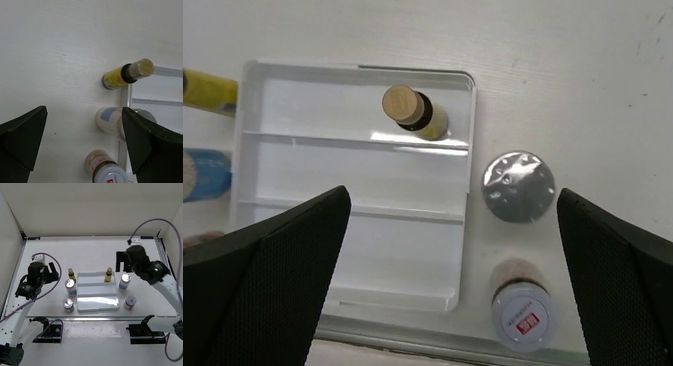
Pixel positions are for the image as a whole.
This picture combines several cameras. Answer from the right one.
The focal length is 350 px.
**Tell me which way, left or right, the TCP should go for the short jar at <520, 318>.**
right

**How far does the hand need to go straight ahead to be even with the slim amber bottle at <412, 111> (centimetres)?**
11.5 centimetres

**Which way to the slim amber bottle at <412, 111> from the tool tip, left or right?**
left

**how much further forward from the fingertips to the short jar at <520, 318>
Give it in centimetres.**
0.6 centimetres

